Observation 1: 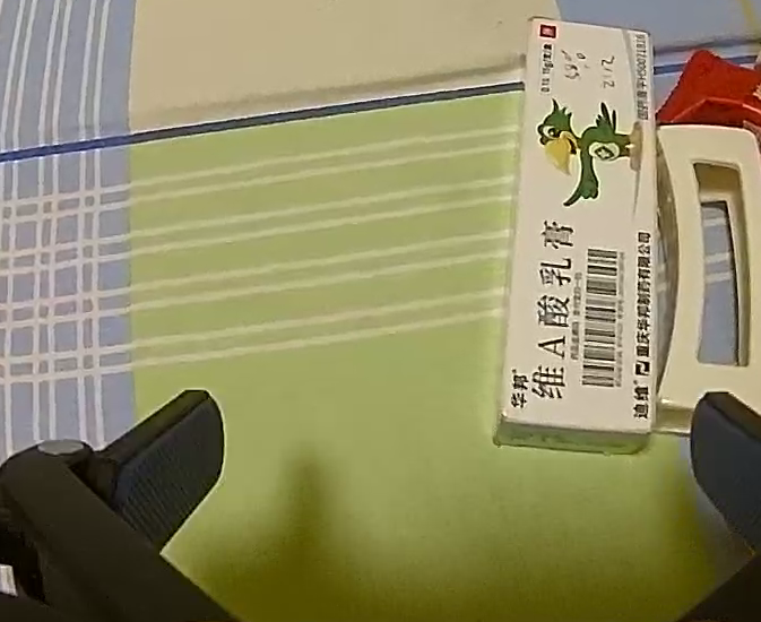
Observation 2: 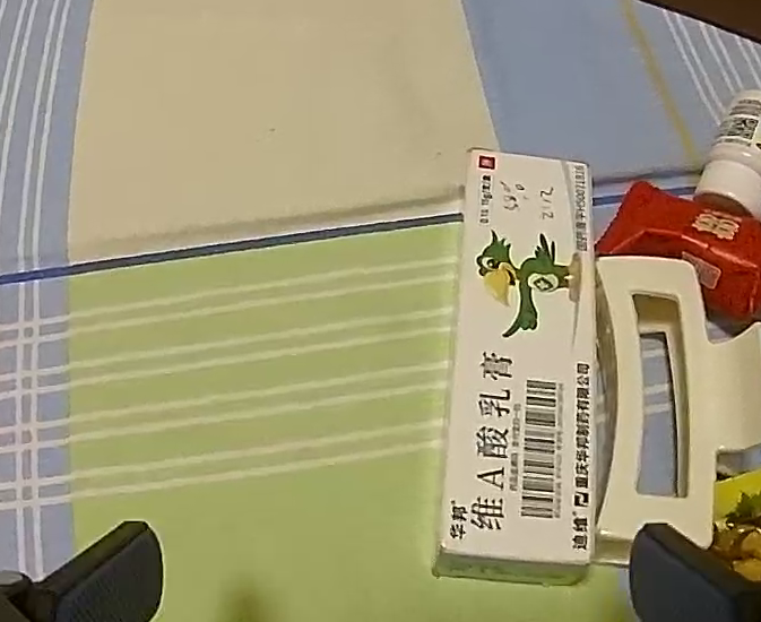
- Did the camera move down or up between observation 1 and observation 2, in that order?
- up
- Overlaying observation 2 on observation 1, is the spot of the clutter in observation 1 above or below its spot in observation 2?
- above
